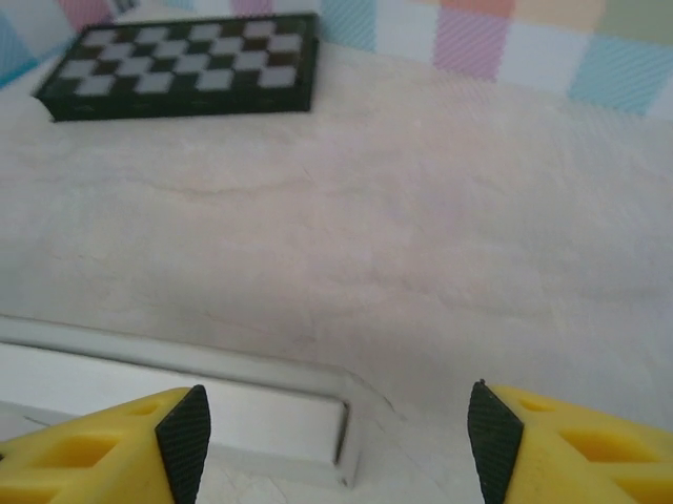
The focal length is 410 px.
### Estimate how far from the lens point (191, 280) is. Answer in cm.
39.1 centimeters

### Give me the range from the camera to point (496, 205). Answer in cm.
41.7 centimeters

### Of point (608, 185) and point (28, 124), is the latter farther from the camera?
Yes

